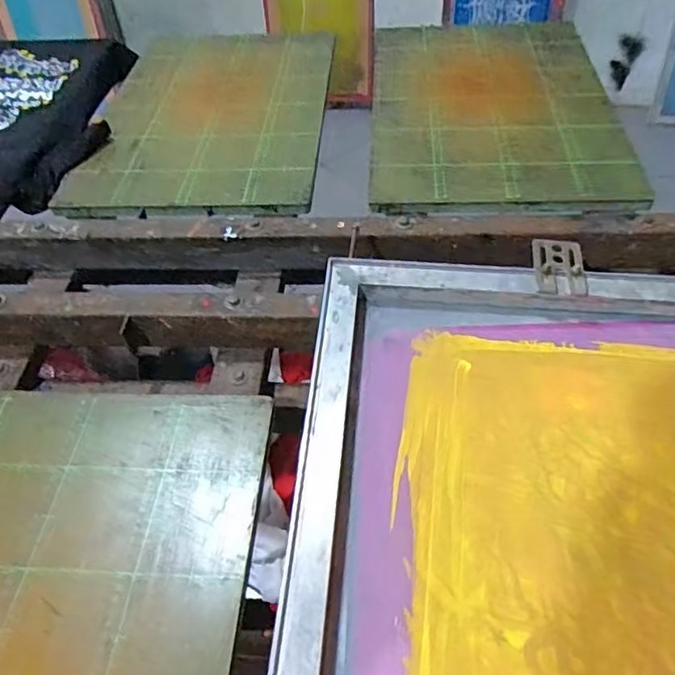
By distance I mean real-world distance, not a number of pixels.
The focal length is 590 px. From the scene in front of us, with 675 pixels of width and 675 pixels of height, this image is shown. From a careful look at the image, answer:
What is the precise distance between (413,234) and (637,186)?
0.351m

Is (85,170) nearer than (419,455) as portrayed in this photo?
No

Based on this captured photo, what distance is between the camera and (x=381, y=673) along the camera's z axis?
429mm

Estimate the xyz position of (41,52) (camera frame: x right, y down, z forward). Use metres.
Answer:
(-0.582, -0.562, 1.168)

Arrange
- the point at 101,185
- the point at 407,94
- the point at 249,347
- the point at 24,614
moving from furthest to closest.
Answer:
the point at 407,94 → the point at 101,185 → the point at 249,347 → the point at 24,614

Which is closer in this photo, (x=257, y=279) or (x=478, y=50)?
(x=257, y=279)

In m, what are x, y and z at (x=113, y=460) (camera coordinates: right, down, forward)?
(-0.227, 0.125, 0.602)

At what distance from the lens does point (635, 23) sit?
7.683ft

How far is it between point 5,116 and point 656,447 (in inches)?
43.84

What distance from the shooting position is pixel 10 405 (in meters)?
0.643

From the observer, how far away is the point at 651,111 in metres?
2.436

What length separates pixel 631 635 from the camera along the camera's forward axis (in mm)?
441

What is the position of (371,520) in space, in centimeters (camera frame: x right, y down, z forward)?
(2.9, 15.3, 49.6)

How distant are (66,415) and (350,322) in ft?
1.038

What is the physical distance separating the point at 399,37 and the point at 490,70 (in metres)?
0.234

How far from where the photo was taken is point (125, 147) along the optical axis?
964mm

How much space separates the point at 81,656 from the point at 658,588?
18.20 inches

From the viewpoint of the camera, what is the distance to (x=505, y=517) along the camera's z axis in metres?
0.496

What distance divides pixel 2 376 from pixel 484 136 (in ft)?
2.496

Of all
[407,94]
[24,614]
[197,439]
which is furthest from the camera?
[407,94]

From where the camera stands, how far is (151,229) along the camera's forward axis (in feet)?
2.495

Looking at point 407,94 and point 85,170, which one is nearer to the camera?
point 85,170

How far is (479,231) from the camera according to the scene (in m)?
0.746
